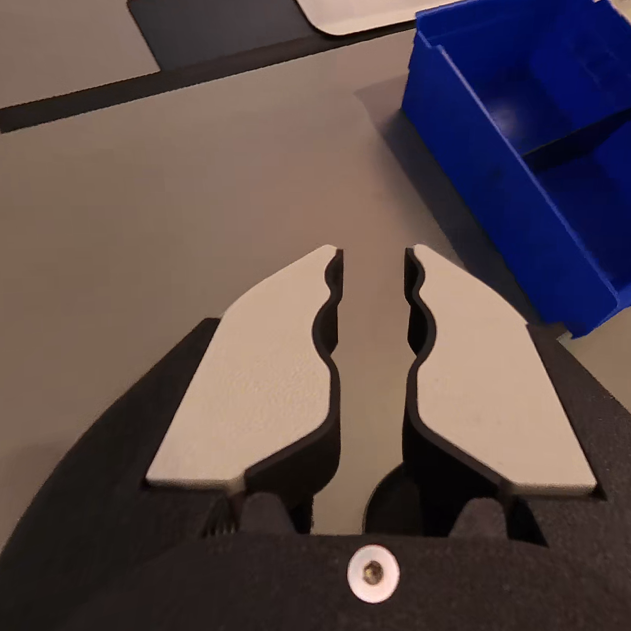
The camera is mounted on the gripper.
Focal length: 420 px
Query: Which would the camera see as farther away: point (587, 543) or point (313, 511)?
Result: Point (313, 511).
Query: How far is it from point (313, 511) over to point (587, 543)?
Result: 284 mm.
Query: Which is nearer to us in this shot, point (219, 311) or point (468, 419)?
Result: Point (468, 419).
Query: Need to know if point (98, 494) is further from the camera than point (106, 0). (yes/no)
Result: No.
